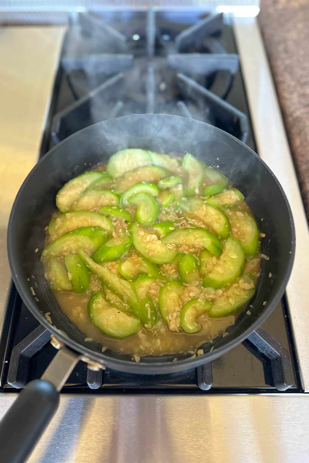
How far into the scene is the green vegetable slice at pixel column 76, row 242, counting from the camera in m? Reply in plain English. Approximately 0.546 metres.
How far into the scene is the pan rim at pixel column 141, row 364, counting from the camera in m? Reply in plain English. Approximately 0.416 metres.
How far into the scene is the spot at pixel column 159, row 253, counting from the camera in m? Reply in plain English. Approximately 0.544 metres.
